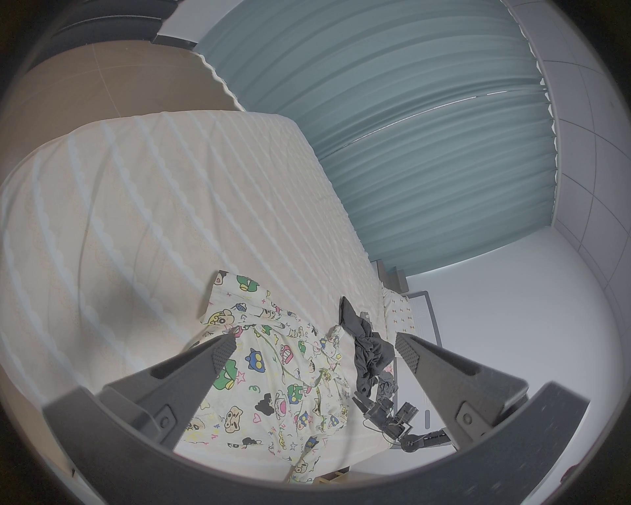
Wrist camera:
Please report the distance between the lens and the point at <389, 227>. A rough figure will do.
about 63 in

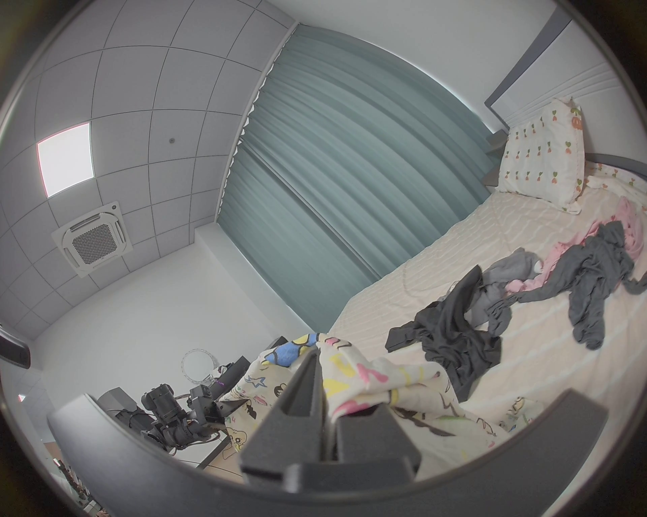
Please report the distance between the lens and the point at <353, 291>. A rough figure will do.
about 82 in

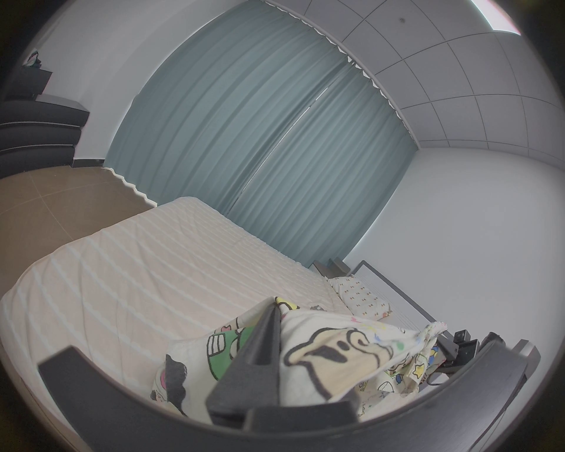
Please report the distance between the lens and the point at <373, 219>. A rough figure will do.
about 79 in

